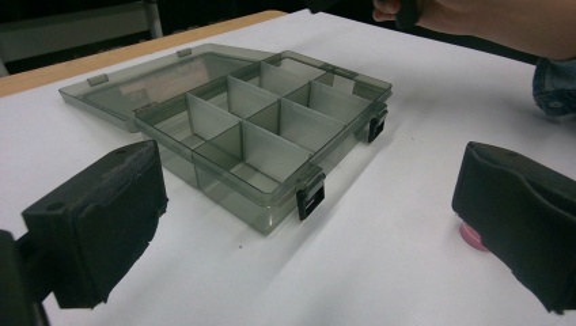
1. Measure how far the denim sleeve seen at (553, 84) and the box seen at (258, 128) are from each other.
12.4 in.
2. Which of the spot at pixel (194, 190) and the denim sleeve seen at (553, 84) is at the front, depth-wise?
The spot at pixel (194, 190).
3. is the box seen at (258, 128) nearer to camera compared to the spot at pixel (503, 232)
Nope.
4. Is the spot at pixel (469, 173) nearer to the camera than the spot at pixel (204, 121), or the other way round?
The spot at pixel (469, 173).
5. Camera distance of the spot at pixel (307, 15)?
24.8 in.
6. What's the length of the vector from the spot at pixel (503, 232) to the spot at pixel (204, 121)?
8.6 in.
